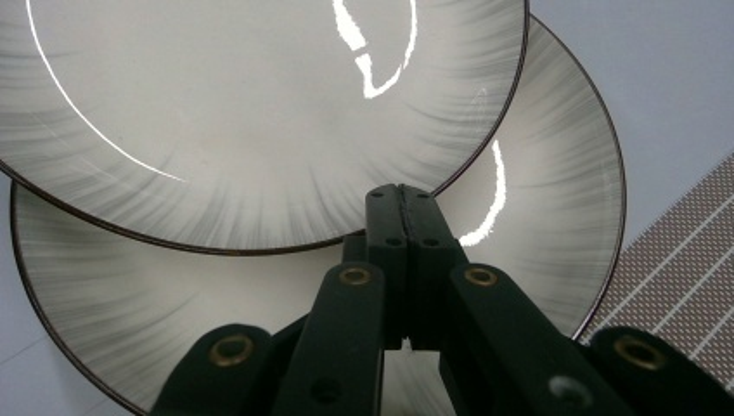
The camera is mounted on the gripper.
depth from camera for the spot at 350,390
The depth is 0.048 m.
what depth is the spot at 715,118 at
Close to 0.179 m.
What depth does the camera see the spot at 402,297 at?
Depth: 0.081 m.
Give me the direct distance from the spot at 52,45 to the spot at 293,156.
Estimated: 0.116 m.
